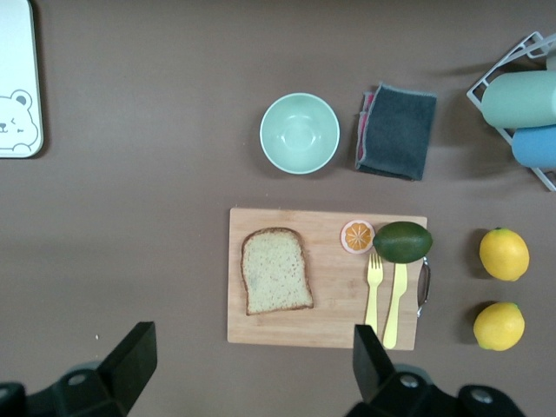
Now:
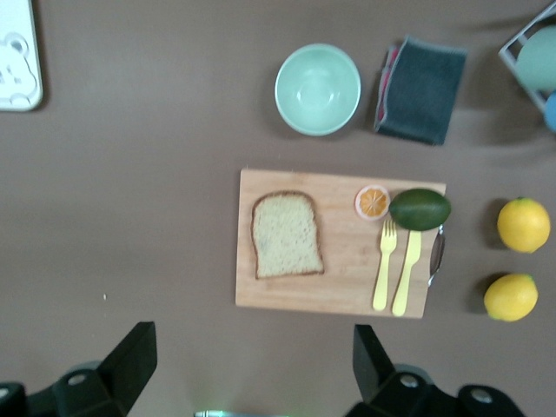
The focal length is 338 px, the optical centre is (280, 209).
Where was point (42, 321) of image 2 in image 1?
[32, 364]
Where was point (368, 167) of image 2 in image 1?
[352, 202]
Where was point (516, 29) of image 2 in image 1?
[479, 74]
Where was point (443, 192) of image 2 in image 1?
[425, 225]
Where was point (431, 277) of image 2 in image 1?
[419, 308]
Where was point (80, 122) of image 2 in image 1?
[77, 167]
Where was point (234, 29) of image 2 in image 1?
[221, 80]
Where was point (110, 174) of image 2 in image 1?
[105, 215]
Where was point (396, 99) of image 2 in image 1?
[374, 139]
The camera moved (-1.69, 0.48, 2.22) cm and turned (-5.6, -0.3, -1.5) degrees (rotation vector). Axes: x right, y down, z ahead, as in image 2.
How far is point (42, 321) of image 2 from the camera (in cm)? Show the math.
In image 1: (32, 364)
Lens distortion: small
Without the rotation = (32, 364) rotated by (5.6, 0.3, 1.5) degrees = (41, 319)
Parallax in y = 319 − 321 = -2 px, too small to triangulate
Estimated depth ≈ 61.8 cm
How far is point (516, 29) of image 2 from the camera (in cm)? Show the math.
In image 1: (479, 74)
Lens distortion: small
Without the rotation = (479, 74) rotated by (5.6, 0.3, 1.5) degrees = (495, 39)
Parallax in x = 495 − 516 = -21 px
Pixels from centre = 495 − 280 = 215 px
Depth = (focal length × move right − pixels from centre × move ahead) ÷ parallax = (338 × (-1.69) − 215 × 2.22) ÷ (-21) = (-571.22 − 477.3) ÷ (-21) = -1048.52 ÷ (-21) = 49.9 cm
